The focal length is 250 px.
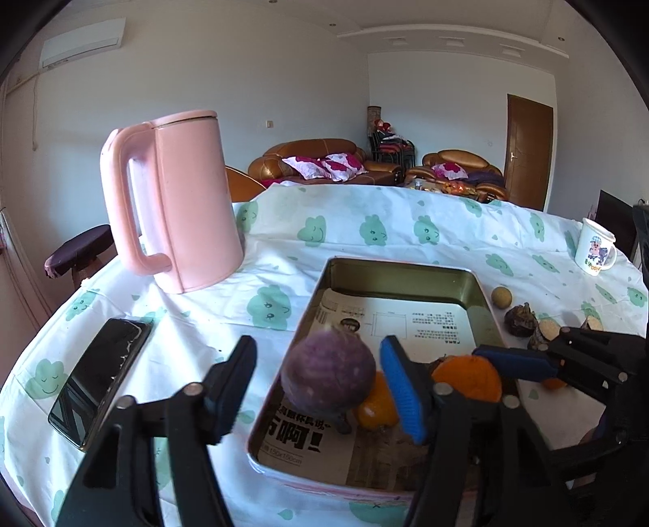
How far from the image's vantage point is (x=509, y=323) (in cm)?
19.5

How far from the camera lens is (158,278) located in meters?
0.274

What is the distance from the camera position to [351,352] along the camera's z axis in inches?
4.09

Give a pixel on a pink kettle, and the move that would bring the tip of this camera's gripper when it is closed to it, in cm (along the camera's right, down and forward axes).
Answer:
[183,202], offset (-14.9, -11.8, 10.8)

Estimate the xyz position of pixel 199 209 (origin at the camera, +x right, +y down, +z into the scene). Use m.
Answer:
(-0.137, -0.078, 0.256)

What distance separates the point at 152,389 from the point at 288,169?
8.285ft

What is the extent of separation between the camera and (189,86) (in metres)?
1.577

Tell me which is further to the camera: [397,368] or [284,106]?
[284,106]

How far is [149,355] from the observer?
0.189 metres

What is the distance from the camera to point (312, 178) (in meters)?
2.267

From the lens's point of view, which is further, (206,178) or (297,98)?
(297,98)

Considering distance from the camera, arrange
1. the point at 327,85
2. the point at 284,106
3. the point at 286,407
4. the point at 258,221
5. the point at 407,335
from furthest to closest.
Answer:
the point at 327,85
the point at 284,106
the point at 258,221
the point at 407,335
the point at 286,407

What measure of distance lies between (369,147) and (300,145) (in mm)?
1941

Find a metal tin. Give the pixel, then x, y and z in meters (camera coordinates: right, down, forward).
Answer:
(406,279), at (0.089, 0.003, 0.240)

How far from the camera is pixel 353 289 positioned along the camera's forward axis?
262mm

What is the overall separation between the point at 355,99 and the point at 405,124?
0.999m

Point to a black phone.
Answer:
[102, 377]

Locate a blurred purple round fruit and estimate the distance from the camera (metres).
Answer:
[329, 373], 0.098 metres

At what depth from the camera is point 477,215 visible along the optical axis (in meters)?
0.376

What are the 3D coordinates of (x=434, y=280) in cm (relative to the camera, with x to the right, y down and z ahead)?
(11.8, 0.3, 23.1)

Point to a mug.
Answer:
[595, 251]

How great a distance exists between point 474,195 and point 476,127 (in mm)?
2232
